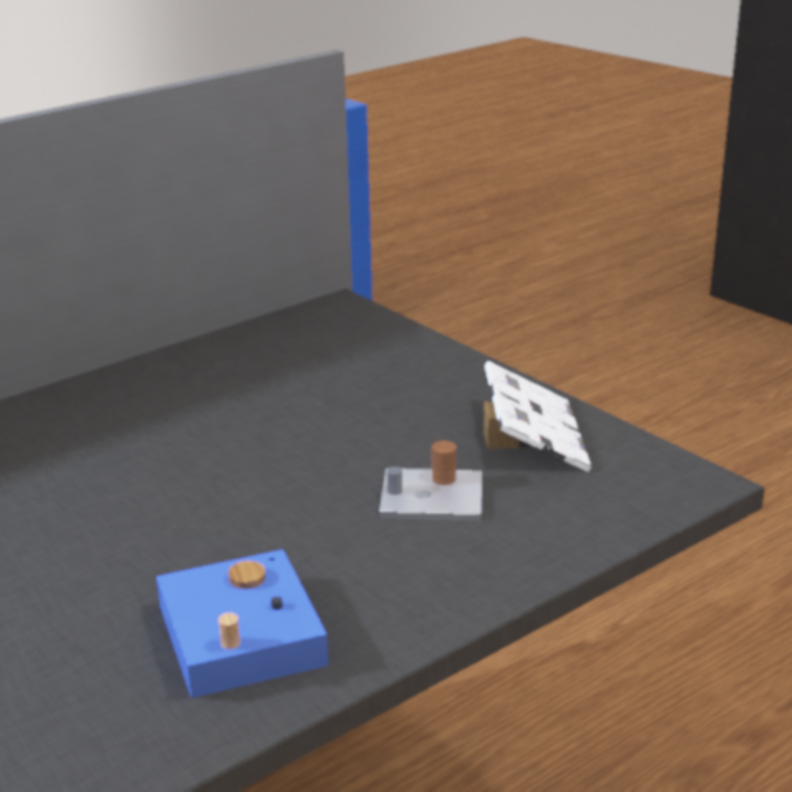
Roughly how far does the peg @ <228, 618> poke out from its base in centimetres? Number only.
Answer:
3
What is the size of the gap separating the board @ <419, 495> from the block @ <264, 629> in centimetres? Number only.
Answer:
14
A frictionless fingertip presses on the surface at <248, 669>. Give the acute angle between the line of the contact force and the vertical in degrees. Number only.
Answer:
90
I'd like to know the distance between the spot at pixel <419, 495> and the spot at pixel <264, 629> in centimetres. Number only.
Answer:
30
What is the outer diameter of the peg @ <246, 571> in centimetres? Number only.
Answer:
3
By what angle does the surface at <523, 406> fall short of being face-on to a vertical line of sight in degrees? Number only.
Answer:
30
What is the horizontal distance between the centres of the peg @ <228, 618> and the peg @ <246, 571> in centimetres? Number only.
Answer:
10
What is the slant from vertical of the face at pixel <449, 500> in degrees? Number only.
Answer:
90
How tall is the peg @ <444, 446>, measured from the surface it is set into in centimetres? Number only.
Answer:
4
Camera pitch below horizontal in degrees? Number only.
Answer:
27
